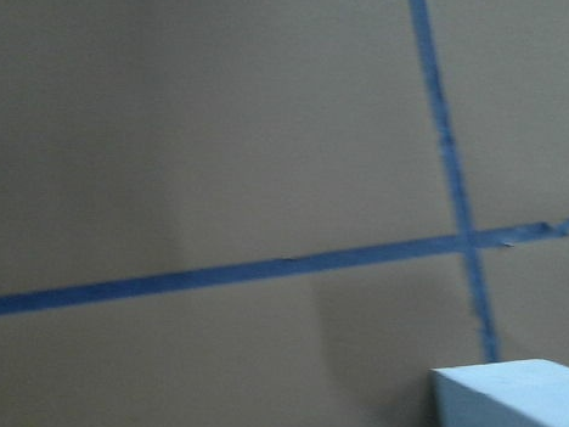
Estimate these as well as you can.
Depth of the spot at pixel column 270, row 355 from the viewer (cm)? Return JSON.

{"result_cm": 31.5}

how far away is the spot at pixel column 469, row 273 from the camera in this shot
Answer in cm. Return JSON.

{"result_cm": 32.7}

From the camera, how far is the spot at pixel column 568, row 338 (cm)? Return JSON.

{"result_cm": 32.8}

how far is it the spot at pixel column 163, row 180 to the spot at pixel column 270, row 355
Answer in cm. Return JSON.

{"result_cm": 11.6}

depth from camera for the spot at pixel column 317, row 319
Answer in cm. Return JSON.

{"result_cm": 31.8}

